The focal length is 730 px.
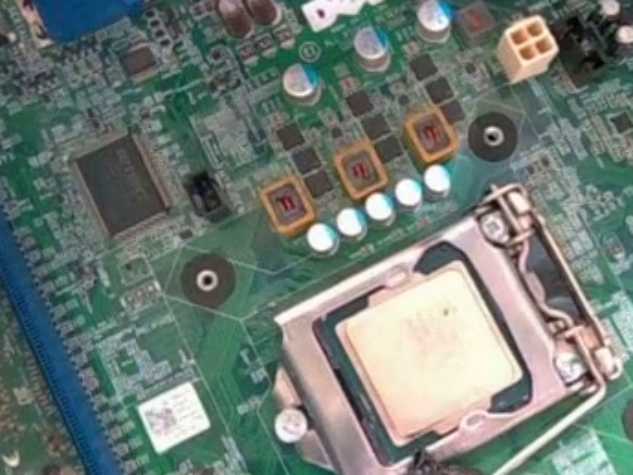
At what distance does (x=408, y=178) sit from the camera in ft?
0.543

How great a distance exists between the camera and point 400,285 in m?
0.165

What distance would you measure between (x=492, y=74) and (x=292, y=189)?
0.189 feet

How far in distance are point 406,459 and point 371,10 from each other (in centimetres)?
10.8

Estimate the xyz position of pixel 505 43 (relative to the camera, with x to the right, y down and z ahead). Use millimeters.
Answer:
(45, -46, 166)

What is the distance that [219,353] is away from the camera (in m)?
0.171

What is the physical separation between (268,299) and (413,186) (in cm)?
4.3

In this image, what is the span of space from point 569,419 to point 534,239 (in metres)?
0.042

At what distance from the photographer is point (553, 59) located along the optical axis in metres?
0.174

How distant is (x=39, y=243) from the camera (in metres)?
0.176

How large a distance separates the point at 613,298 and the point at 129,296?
0.114m

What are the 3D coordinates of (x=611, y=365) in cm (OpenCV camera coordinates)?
(6.8, 3.0, 16.2)

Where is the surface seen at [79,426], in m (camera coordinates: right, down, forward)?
(-0.049, 0.040, 0.160)

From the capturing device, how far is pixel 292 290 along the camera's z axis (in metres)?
0.172

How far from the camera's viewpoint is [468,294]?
16.3 centimetres

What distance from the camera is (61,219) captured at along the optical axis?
0.580 ft

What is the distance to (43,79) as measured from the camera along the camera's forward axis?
0.181 metres
